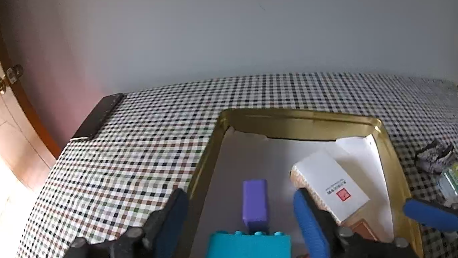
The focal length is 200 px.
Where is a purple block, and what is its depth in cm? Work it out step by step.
Location: (255, 204)
Edges: (241, 207), (267, 206)
Apparent span = √((267 − 241)² + (207 − 206)²) = 26 px
Actual span ≈ 2.0 cm
Distance from the camera = focal length × actual span / apparent span = 200 × 2.0 / 26 = 15.4 cm
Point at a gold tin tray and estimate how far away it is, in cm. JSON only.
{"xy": [299, 120], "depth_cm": 23.3}
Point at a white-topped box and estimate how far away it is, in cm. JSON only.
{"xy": [332, 183], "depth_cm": 17.0}
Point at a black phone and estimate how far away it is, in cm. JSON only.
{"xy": [99, 117], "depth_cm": 36.1}
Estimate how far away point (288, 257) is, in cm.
12.5
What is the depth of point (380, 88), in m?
0.34
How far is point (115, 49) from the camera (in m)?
0.39
